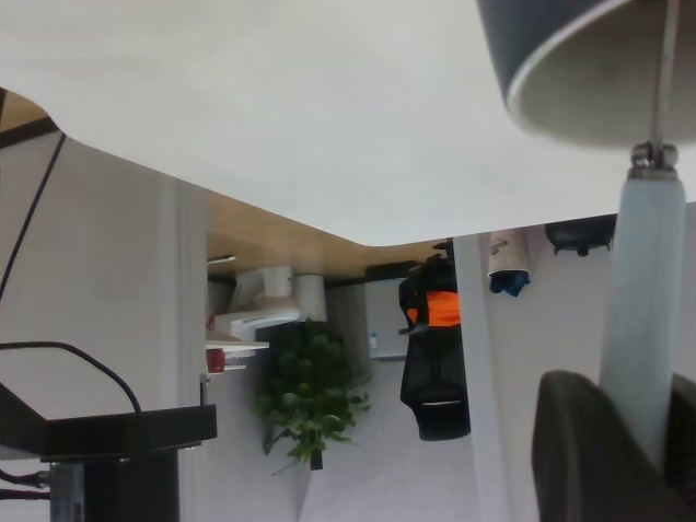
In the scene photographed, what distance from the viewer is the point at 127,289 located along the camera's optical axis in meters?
2.266

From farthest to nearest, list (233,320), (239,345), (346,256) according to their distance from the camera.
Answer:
(233,320)
(346,256)
(239,345)

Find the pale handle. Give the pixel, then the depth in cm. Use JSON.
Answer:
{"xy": [644, 316], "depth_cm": 11.3}

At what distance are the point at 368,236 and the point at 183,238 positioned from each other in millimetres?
1748

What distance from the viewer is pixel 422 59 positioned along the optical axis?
1.009 feet

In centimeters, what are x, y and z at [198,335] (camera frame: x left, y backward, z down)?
(52.1, -234.8, 26.1)

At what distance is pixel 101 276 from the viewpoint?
7.621ft

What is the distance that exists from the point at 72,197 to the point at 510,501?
1772mm

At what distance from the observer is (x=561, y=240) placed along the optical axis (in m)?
1.580

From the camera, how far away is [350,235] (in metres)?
0.687

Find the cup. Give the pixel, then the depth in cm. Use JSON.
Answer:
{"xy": [568, 64], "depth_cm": 15.4}

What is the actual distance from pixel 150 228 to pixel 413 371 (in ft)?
8.548

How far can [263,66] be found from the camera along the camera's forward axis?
307 mm

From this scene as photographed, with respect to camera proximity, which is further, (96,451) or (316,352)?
(316,352)

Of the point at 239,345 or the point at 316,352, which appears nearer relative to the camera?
the point at 239,345

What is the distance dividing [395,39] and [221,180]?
21.7cm

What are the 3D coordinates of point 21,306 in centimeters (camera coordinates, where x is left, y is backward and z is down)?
(120.5, -251.2, 17.0)

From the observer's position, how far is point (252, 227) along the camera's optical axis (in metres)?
4.708

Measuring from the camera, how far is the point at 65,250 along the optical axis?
241.8cm
